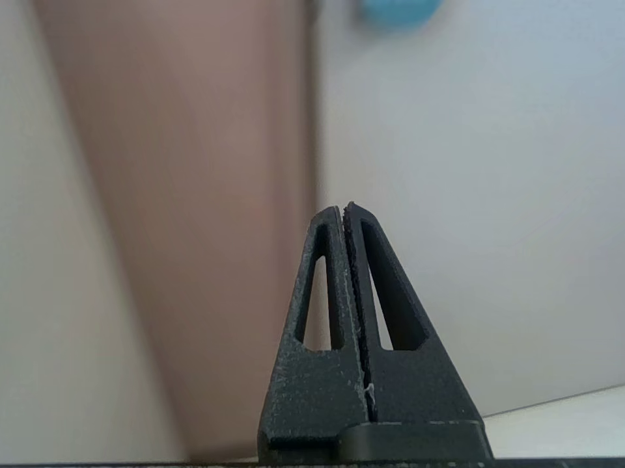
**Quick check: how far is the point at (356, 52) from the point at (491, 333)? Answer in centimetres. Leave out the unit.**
58.1

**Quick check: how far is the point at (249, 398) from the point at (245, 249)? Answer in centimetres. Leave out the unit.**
36.0

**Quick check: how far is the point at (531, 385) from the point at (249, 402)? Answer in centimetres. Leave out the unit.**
60.9

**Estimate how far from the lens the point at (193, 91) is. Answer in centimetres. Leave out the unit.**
53.8

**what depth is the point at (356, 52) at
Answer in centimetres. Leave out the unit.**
51.1

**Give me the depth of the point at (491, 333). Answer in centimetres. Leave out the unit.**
81.3

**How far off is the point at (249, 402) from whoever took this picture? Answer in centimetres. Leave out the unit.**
86.4

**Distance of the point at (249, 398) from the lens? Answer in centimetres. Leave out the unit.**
85.7

